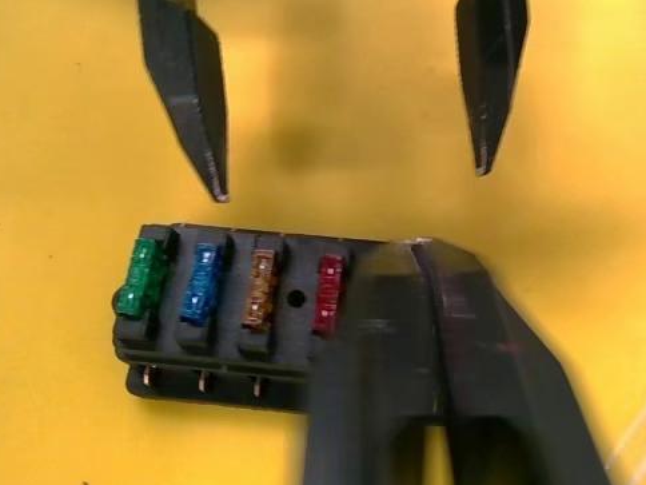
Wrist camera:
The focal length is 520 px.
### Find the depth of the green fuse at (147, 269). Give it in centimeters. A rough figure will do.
I'd estimate 13 centimeters.

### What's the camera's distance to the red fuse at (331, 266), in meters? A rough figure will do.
It's about 0.13 meters away.

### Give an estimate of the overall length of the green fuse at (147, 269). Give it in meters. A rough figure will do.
0.02 meters or so.

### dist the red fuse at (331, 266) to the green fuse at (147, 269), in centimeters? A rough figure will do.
approx 5 centimeters

